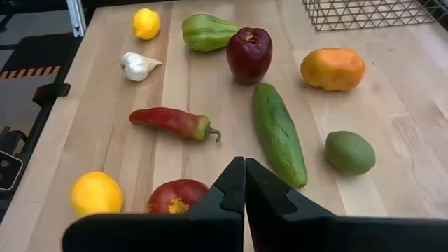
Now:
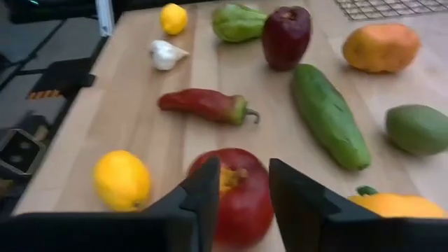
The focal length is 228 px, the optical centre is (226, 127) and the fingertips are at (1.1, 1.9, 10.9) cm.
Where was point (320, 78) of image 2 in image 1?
[275, 102]
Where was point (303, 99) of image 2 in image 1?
[259, 121]
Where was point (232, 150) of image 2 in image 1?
[185, 182]
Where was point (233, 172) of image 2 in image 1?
[184, 204]
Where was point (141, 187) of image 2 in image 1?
[113, 207]
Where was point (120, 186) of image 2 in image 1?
[93, 207]
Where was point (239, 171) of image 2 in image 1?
[189, 204]
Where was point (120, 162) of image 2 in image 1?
[94, 183]
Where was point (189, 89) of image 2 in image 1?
[158, 108]
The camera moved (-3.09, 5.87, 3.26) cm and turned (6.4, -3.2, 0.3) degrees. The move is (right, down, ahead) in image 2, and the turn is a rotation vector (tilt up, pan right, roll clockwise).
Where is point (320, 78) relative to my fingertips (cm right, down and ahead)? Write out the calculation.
In image 1: (275, 102)
Lens distortion: small
Corrected for the turn = (275, 102) rotated by (-6.4, 3.2, -0.3) degrees = (288, 127)
Shift in y = 127 - 78 = 49 px
Pixels from centre = 127 - 127 = 0 px
Depth = (focal length × move down - pixels from centre × move ahead) / shift = (228 × 5.87 - 0 × 3.26) / 49 = (1338.36 - 0) / 49 = 1338.36 / 49 = 27.3 cm
Right of the camera = (x - centre x) × depth / focal length = (320 - 226) × 27.3 / 228 = 11.3 cm
Down from the camera = (y - centre y) × depth / focal length = (78 - 127) × 27.3 / 228 = -5.9 cm
From the fingertips = (right, down, depth) - fingertips = (11.3, -5.9, 27.3) - (1.1, 1.9, 10.9) = (10.2, -7.8, 16.4) cm
Would closing now pinch that exact spot? no
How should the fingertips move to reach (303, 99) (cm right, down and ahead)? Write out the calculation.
In image 1: (259, 121)
Lens distortion: small
Corrected for the turn = (259, 121) rotated by (-6.4, 3.2, -0.3) degrees = (272, 146)
Shift in y = 146 - 99 = 47 px
Pixels from centre = 146 - 127 = 19 px
Depth = (focal length × move down - pixels from centre × move ahead) / shift = (228 × 5.87 - 19 × 3.26) / 47 = (1338.36 - 61.94) / 47 = 1276.42 / 47 = 27.2 cm
Right of the camera = (x - centre x) × depth / focal length = (303 - 226) × 27.2 / 228 = 9.2 cm
Down from the camera = (y - centre y) × depth / focal length = (99 - 127) × 27.2 / 228 = -3.3 cm
From the fingertips = (right, down, depth) - fingertips = (9.2, -3.3, 27.2) - (1.1, 1.9, 10.9) = (8.1, -5.2, 16.3) cm
Would closing now pinch that exact spot? no
